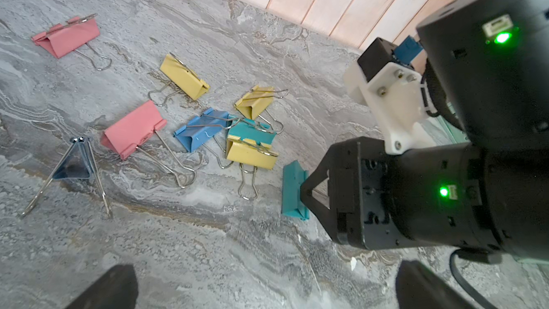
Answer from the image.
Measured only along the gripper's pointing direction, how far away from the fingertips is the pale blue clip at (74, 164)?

Looks like 4.2 in.

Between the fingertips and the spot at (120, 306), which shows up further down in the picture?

In the picture, the spot at (120, 306) appears further down.

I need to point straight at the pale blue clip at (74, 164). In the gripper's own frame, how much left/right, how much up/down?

The alignment correction needed for the pale blue clip at (74, 164) in the tool frame is 5.6 in to the left and 1.4 in down.

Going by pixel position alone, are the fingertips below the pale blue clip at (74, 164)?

Yes.

